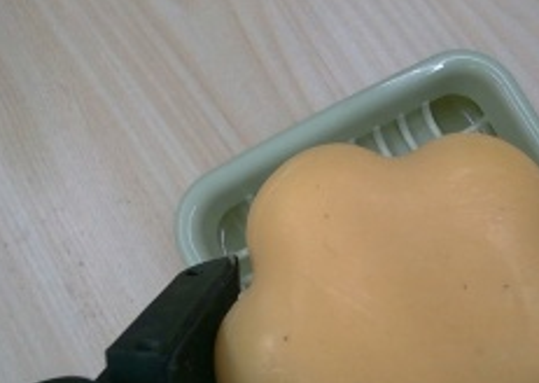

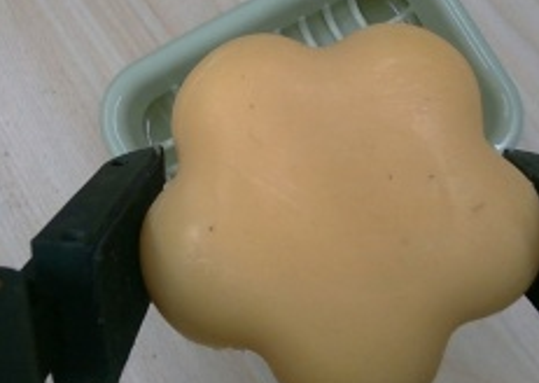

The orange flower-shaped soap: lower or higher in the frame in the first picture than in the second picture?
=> Lower
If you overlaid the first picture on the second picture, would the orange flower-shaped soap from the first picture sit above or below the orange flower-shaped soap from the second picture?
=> Below
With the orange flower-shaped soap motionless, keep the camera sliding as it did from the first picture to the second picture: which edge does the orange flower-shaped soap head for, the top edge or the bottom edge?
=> The top edge
